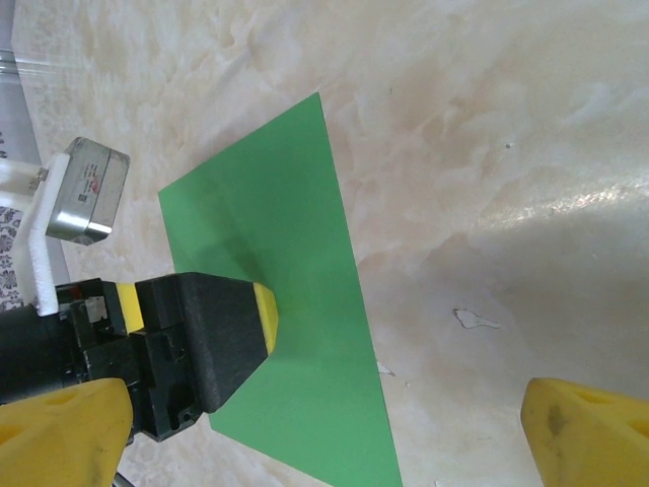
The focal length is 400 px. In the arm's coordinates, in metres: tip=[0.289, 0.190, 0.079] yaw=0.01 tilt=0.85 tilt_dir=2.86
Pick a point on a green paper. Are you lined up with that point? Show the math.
Green paper: at (258, 213)
Going straight down, the gripper lands at: (472, 316)
Gap right in the picture ~ -0.126 m
Gap up in the picture ~ 0.023 m
Picture right, in the arm's axes = (cos(yaw), sin(yaw)) = (cos(0.01), sin(0.01)) = (1.000, 0.010)
Picture up, in the arm's axes = (-sin(yaw), cos(yaw)) = (-0.010, 1.000)
Move = gap right * picture right + gap up * picture up = -0.126 * (1.000, 0.010) + 0.023 * (-0.010, 1.000) = (-0.126, 0.022) m
Goal = tip + move = (0.289, 0.190) + (-0.126, 0.022) = (0.163, 0.212) m
Length of the move = sqrt((-0.126)**2 + 0.022**2) = 0.128 m
Lined up (within 0.02 m)? 0.128 >= 0.02, so no
